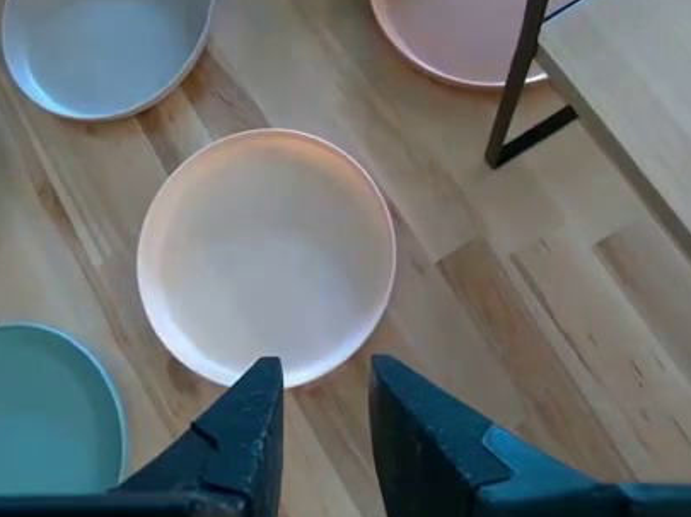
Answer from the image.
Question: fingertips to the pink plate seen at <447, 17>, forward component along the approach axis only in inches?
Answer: The pink plate seen at <447, 17> is 14.0in ahead.

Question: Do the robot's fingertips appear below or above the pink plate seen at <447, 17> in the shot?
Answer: The robot's fingertips appear below the pink plate seen at <447, 17> in the shot.

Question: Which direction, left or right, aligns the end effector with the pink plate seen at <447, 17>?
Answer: Going by the photo, right.

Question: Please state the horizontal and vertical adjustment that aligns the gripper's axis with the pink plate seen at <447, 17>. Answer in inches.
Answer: Move 4.6in right and 3.8in up.

